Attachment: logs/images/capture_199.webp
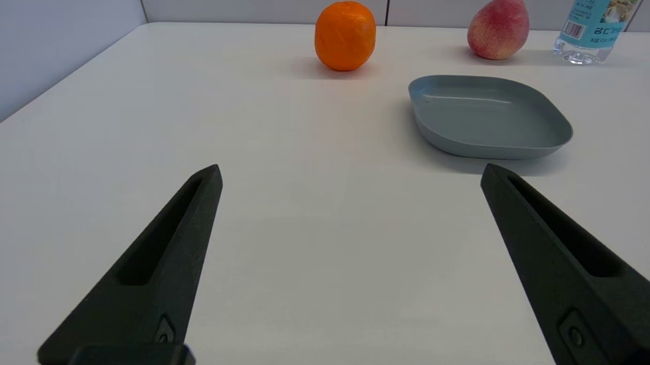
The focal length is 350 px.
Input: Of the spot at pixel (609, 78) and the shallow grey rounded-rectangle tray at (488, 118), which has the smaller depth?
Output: the shallow grey rounded-rectangle tray at (488, 118)
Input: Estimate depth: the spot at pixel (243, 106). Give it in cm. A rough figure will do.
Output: roughly 36 cm
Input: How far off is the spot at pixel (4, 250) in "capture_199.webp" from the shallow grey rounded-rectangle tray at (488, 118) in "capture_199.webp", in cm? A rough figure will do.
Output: roughly 40 cm
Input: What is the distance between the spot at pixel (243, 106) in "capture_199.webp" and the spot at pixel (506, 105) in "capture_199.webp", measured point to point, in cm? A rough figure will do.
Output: roughly 28 cm
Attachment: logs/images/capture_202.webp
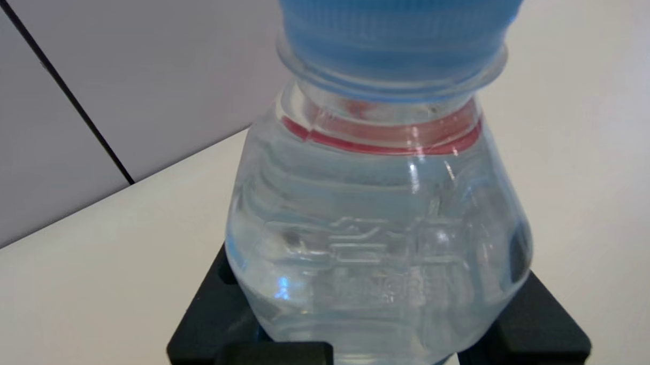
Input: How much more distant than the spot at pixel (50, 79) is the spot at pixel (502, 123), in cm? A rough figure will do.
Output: roughly 10 cm
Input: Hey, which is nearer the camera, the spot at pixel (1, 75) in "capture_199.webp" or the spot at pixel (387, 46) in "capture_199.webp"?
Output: the spot at pixel (1, 75) in "capture_199.webp"
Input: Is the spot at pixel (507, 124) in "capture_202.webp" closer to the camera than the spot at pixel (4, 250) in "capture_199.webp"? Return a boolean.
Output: false
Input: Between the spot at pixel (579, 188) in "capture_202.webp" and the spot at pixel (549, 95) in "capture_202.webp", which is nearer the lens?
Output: the spot at pixel (579, 188) in "capture_202.webp"
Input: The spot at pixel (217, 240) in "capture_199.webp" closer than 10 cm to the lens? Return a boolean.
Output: false
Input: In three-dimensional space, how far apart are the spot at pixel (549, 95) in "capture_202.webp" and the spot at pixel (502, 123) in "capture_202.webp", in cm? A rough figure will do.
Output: roughly 8 cm
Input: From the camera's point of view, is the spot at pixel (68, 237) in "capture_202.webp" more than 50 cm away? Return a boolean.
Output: false
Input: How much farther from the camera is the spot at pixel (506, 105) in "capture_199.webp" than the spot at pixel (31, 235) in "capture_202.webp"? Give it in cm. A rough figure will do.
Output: 9 cm
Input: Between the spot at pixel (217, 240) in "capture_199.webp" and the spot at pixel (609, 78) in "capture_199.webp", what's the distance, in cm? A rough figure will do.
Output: roughly 51 cm
